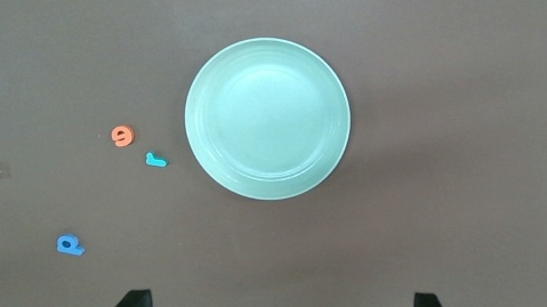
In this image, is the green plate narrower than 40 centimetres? yes
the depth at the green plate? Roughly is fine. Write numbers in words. fifty-five centimetres
